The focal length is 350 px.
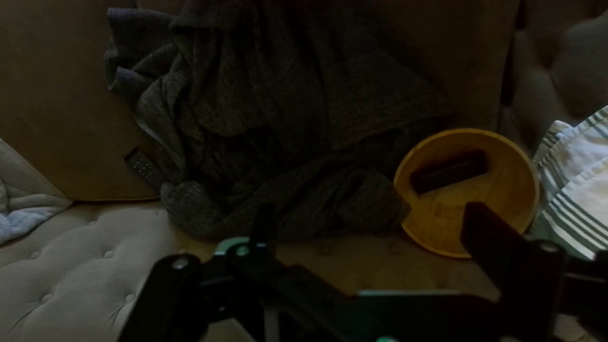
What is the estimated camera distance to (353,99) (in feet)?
2.333

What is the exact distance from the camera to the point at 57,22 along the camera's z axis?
695 mm

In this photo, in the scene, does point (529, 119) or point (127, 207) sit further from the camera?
point (127, 207)

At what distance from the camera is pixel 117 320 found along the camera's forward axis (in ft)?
2.189

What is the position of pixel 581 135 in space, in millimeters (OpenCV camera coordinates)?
(451, -62, 573)

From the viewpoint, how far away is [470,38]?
73.2cm

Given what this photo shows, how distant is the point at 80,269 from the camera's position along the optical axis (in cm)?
75.2

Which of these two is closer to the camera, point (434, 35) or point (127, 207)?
point (434, 35)

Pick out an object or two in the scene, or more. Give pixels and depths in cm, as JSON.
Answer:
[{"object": "dark grey blanket", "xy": [266, 105], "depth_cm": 69.7}, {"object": "wooden bowl", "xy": [508, 194], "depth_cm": 73.8}, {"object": "tufted sofa", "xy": [85, 266], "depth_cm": 75.7}, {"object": "remote control", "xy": [144, 169], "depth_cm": 81.7}]

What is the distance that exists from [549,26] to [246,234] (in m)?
0.735

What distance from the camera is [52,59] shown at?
2.354 feet

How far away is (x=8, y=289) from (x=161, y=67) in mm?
548

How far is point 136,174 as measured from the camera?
834 mm

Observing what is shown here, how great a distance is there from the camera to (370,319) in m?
0.076

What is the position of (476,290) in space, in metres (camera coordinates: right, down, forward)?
(0.336, 0.232, 0.691)

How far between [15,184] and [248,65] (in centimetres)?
62.6

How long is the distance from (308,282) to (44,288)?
850 millimetres
